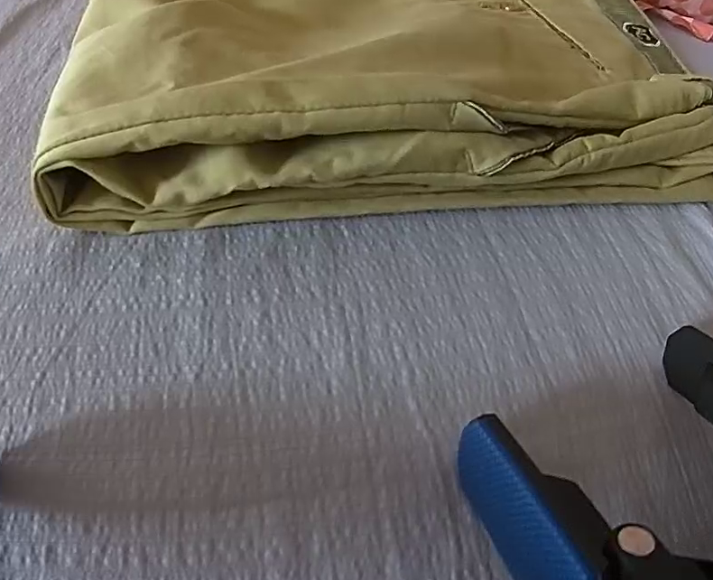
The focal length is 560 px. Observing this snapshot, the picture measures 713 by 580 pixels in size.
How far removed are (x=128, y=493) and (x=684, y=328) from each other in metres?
0.151

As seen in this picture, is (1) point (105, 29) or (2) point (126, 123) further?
(1) point (105, 29)

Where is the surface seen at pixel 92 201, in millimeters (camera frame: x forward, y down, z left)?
(139, -25, 72)

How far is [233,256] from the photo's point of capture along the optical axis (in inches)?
5.82

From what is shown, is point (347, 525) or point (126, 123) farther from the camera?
point (126, 123)

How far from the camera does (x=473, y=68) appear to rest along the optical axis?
181 mm

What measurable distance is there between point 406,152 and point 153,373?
89 mm

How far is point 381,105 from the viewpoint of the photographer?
0.481 ft

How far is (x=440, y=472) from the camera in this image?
4.68 inches

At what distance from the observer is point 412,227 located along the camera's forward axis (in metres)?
0.167

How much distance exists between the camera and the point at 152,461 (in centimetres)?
10.8

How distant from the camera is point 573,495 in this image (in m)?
0.087

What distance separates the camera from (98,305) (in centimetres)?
13.0

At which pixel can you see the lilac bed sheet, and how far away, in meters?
(143,362), 0.122 meters

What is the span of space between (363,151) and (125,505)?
0.351 feet

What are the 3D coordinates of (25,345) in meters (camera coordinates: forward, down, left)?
(0.118, 0.014, 0.080)

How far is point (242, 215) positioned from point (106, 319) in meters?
0.048

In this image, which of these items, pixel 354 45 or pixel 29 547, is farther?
pixel 354 45
